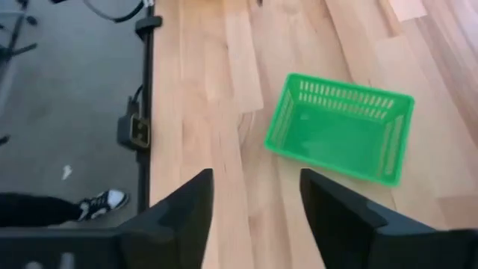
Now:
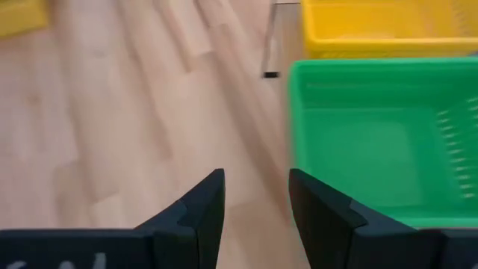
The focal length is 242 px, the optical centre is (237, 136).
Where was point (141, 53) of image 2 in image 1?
[336, 12]
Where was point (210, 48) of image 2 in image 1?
[424, 12]
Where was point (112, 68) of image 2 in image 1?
[303, 25]
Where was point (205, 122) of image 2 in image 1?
[414, 93]
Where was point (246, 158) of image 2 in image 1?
[472, 143]
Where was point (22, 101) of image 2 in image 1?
[214, 48]
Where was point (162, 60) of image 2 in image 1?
[360, 21]
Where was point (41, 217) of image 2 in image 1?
[228, 157]
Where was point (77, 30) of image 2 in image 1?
out of view
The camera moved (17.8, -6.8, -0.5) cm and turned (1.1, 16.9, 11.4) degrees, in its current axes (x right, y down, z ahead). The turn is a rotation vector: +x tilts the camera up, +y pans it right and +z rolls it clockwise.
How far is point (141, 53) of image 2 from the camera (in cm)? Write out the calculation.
Match in image 1: (336, 12)
Lens distortion: small
Corrected for the turn = (336, 12) rotated by (-1.1, -16.9, -11.4) degrees = (236, 16)
Shift in x = 236 - 141 = 95 px
Pixels from centre = 236 - 237 = -1 px
Depth = (focal length * move right - pixels from centre * move ahead) / shift = (242 * 17.8 - (-1) * (-0.5)) / 95 = (4307.6 - 0.5) / 95 = 4307.1 / 95 = 45.3 cm
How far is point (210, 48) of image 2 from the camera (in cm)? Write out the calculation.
Match in image 1: (424, 12)
Lens distortion: small
Corrected for the turn = (424, 12) rotated by (-1.1, -16.9, -11.4) degrees = (306, 12)
Shift in x = 306 - 210 = 96 px
Pixels from centre = 306 - 237 = 69 px
Depth = (focal length * move right - pixels from centre * move ahead) / shift = (242 * 17.8 - 69 * (-0.5)) / 96 = (4307.6 - (-34.5)) / 96 = 4342.1 / 96 = 45.2 cm
